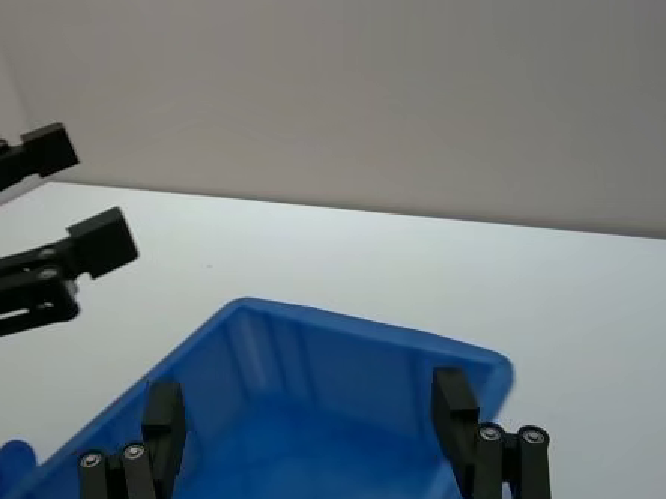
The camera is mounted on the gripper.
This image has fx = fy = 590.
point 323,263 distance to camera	537 millimeters
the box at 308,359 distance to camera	359 millimeters
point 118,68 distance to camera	696 millimeters
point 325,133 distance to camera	603 millimeters
